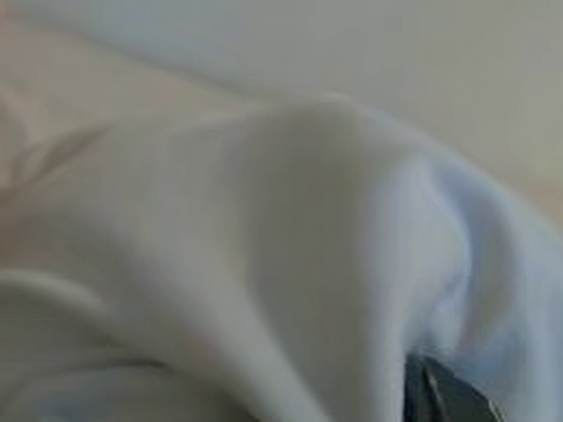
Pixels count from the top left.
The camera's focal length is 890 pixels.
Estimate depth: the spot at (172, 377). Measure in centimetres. 10.7cm
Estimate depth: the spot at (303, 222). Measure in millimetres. 113mm
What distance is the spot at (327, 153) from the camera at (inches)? 4.9in
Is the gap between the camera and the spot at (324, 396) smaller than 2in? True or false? false
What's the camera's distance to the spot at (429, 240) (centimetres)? 10.9cm
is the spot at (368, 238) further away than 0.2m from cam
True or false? false
